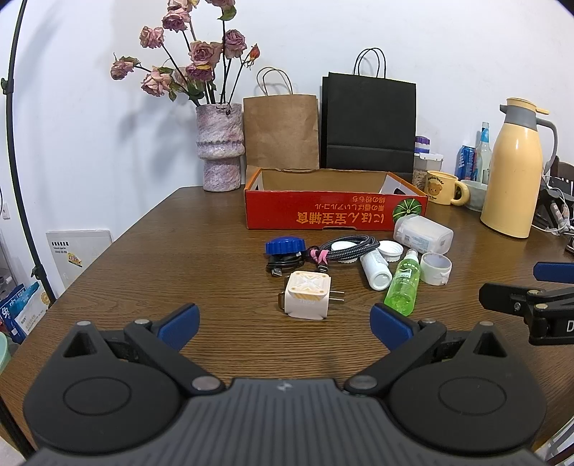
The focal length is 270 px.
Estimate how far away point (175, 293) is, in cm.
30.0
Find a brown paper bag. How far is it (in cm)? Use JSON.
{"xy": [282, 133], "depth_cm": 69.9}
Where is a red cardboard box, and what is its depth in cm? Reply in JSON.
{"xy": [282, 199], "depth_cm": 44.5}
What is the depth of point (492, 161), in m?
0.467
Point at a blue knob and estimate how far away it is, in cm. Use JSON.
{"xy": [286, 245], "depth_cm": 34.8}
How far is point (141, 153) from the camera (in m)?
0.771
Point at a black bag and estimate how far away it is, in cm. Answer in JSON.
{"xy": [367, 115], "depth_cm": 63.5}
